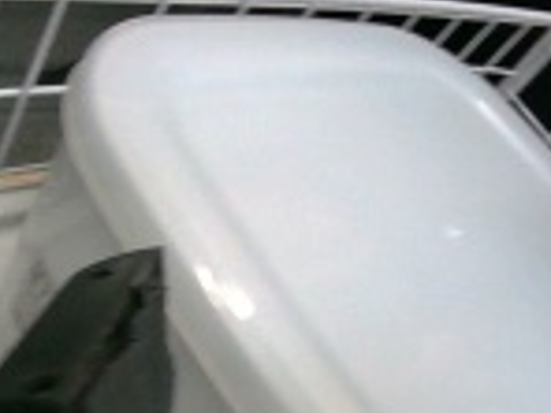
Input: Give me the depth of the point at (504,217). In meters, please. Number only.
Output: 0.17
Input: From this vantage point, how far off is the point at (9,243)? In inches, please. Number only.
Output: 7
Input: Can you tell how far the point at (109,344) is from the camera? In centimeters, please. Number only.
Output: 8
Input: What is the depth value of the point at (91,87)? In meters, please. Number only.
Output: 0.13
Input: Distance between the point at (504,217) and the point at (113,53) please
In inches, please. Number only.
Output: 4
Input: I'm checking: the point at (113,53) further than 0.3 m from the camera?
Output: no
